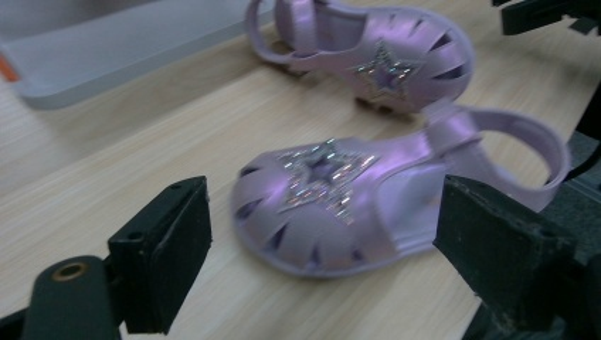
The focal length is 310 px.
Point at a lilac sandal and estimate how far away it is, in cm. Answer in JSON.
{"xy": [397, 50], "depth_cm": 19.4}
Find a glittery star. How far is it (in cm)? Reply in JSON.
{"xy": [323, 167], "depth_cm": 14.9}
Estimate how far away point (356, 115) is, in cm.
24.5
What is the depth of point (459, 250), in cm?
8.7
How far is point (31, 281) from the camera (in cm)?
14.8
